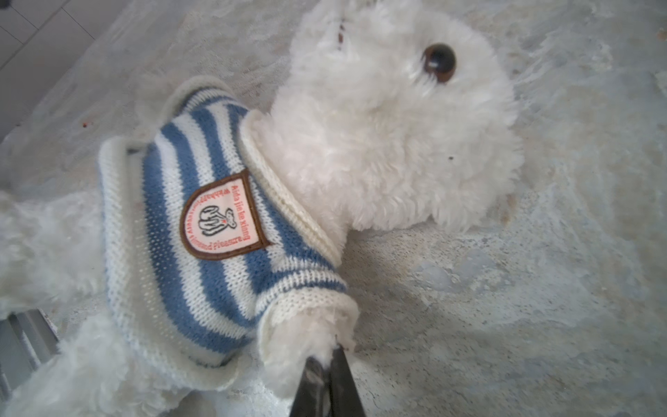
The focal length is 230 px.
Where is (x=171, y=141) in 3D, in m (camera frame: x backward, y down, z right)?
(-0.126, -0.042, -0.080)

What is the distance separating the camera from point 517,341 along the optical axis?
0.125 metres

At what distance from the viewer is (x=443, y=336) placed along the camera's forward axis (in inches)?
5.32

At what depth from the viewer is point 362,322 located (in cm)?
14.9

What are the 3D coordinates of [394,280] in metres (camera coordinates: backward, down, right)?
(-0.153, 0.035, 0.048)

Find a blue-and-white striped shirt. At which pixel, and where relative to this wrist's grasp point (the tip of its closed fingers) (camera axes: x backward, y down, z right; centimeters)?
(202, 230), offset (-0.8, -4.8, -5.1)

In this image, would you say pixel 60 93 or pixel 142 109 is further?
pixel 60 93

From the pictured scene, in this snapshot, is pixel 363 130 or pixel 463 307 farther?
pixel 463 307

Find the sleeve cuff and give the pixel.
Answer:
(307, 300)

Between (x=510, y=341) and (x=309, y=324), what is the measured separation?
0.380 feet

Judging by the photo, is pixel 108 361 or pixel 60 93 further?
pixel 60 93

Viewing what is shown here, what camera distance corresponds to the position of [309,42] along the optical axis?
102mm

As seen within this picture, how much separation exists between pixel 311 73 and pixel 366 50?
2.5cm

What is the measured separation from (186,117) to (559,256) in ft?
0.735

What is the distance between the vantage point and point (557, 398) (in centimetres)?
11.4

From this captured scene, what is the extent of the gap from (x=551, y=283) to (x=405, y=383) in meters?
0.096

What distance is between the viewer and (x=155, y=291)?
9.9 cm

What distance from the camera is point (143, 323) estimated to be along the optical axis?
9.2 cm

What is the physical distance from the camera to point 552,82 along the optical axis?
170 millimetres
